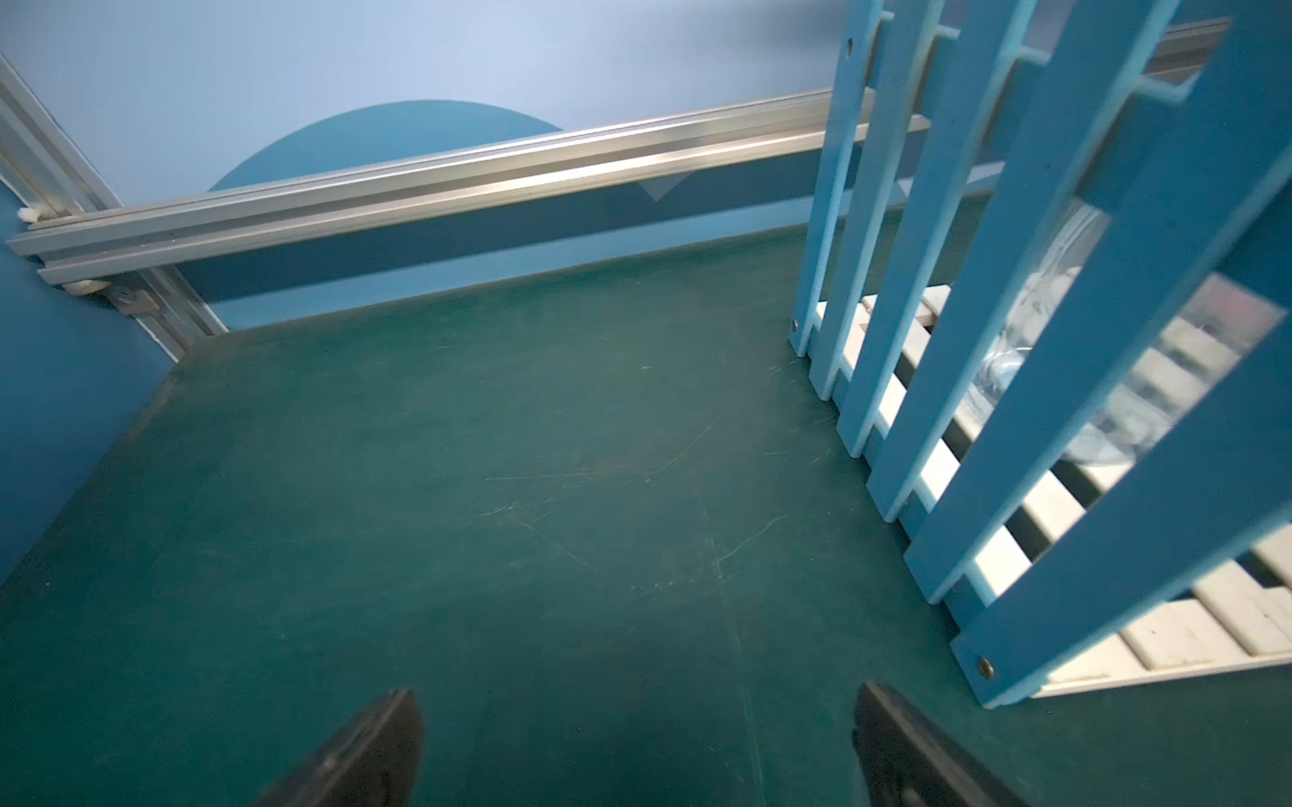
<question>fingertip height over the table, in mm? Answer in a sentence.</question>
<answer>I'd estimate 76 millimetres.</answer>
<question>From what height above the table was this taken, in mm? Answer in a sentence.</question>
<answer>The camera is at 180 millimetres.</answer>
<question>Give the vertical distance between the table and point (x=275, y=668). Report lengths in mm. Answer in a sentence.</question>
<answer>Its height is 0 millimetres.</answer>
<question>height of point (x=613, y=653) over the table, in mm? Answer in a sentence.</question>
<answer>Its height is 0 millimetres.</answer>
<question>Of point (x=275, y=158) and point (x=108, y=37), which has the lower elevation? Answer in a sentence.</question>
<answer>It's point (x=275, y=158).</answer>
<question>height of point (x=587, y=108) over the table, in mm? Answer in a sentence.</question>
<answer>It's 91 millimetres up.</answer>
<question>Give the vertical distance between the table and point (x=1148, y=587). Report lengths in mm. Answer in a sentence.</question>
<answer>Its height is 80 millimetres.</answer>
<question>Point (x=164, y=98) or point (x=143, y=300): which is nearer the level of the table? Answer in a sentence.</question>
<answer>Point (x=143, y=300) is lower.</answer>
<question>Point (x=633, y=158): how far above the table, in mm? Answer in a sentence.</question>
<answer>Its height is 73 millimetres.</answer>
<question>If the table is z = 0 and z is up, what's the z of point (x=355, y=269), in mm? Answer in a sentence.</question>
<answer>Its height is 18 millimetres.</answer>
